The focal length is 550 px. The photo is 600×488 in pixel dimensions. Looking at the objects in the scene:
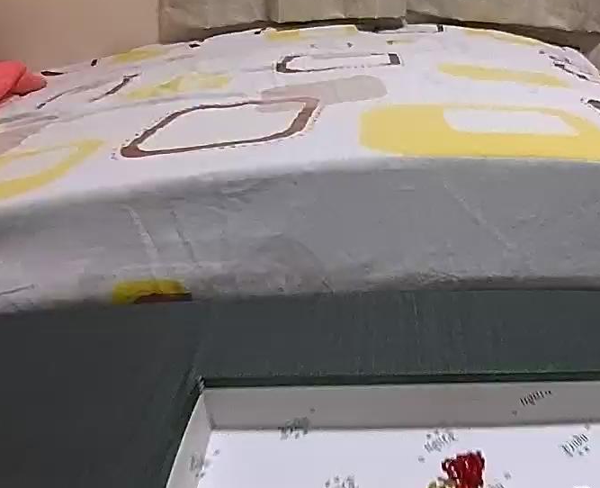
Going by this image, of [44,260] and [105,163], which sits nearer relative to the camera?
[44,260]

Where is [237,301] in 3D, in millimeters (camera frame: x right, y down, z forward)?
(-51, 46, 450)

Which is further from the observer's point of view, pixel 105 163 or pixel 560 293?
pixel 105 163

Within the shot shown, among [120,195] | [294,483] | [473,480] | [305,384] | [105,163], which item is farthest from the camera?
[105,163]

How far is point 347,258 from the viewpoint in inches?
17.91

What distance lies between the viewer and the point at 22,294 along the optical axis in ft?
1.643

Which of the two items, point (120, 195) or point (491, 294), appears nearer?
point (491, 294)

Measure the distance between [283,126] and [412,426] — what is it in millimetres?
400

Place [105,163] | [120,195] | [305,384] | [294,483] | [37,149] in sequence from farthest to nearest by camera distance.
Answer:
[37,149]
[105,163]
[120,195]
[305,384]
[294,483]

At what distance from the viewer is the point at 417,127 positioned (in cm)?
53.3

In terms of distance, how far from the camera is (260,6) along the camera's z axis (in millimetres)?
1689

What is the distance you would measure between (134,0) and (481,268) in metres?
1.752

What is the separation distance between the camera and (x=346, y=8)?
1.627 meters

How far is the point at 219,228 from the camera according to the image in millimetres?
470

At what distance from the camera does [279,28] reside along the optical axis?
1.690 meters

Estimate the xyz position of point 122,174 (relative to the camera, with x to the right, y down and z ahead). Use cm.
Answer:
(-17.4, -7.3, 52.4)

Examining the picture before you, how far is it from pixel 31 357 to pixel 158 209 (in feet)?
0.547

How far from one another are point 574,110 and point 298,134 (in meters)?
0.341

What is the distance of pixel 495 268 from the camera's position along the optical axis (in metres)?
0.437

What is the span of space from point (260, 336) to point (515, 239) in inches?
8.71

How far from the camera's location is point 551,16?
60.31 inches

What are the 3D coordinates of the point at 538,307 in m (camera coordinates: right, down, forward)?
(0.182, 0.045, 0.394)

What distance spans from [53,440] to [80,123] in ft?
2.092
